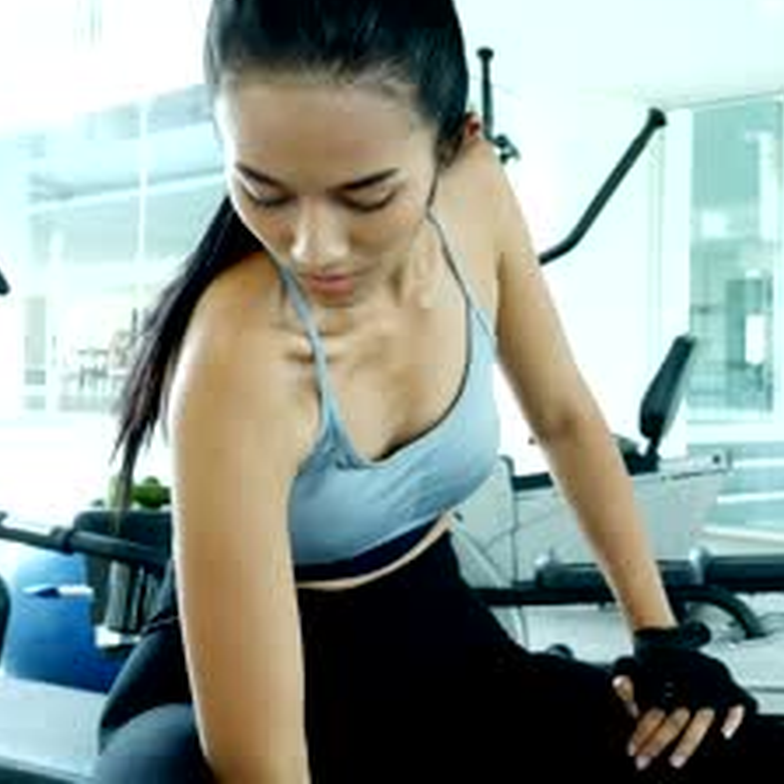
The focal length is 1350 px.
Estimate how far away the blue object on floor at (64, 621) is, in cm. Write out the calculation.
Edge pixels: (64, 553), (64, 686)
Real size ~ 25.6 cm
Size in the image = 686 - 553 = 133 px
Depth = focal length * real size / size in the image = 1350 * 25.6 / 133 = 259.8 cm
